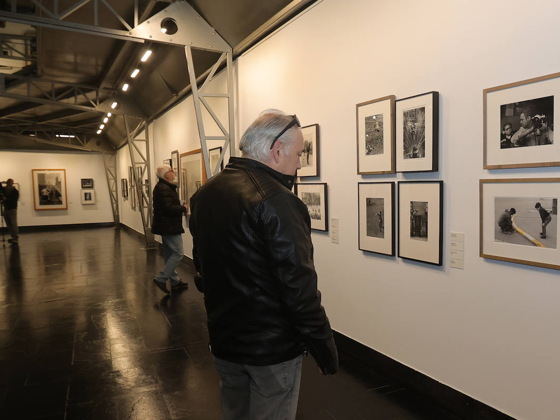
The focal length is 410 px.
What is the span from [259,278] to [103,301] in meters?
4.97

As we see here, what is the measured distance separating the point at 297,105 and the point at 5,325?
415 centimetres

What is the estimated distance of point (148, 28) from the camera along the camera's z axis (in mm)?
4826

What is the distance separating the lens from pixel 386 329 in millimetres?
3210

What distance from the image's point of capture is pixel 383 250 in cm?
316

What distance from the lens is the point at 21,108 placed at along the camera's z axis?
12.0 metres

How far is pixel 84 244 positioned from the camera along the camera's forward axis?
1170cm

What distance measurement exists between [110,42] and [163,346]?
537 cm

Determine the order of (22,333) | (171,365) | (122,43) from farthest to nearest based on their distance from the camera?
(122,43), (22,333), (171,365)

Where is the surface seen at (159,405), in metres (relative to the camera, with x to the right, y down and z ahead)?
(-0.85, 1.38, 2.89)

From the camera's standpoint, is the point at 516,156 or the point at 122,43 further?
the point at 122,43

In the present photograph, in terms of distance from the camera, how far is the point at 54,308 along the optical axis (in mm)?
5330

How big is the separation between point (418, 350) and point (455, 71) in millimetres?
1880

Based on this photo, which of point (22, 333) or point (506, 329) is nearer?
point (506, 329)

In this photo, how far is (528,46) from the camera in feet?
7.02

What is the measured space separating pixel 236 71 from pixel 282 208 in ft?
15.3

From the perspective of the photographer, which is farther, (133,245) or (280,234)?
(133,245)

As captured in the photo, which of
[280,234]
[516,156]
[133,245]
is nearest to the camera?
[280,234]

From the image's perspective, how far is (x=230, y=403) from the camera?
154 centimetres

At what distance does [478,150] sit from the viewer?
2.44m

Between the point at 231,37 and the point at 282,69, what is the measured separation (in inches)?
46.7

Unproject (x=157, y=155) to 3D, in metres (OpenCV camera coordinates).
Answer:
(-3.17, -1.42, 10.59)

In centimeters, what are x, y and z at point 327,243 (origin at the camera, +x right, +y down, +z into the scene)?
(45, 32, 388)
